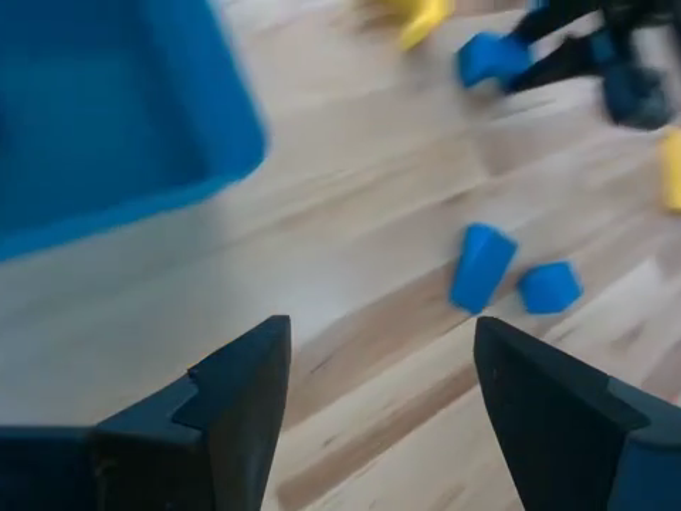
| the spot at pixel (29, 53) camera range | 239 millimetres |
| the spot at pixel (640, 307) depth value | 430 millimetres |
| excess range of the spot at pixel (311, 334) relative to the spot at pixel (207, 371) | 208 millimetres |
| depth of the spot at pixel (318, 307) | 288 millimetres |
| estimated depth of the spot at pixel (244, 148) | 227 millimetres |
| depth to the spot at pixel (172, 351) | 249 millimetres |
